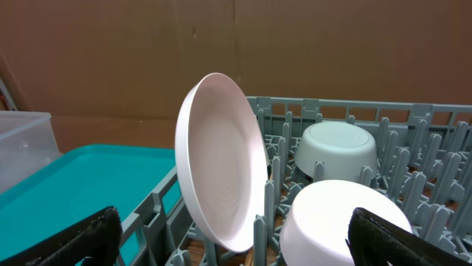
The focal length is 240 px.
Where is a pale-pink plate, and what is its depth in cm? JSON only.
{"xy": [220, 154], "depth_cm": 27.1}
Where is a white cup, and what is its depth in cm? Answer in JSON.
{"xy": [336, 143], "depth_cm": 32.0}
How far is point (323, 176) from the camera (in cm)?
30.1
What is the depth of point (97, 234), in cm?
8.0
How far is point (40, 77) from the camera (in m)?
0.758
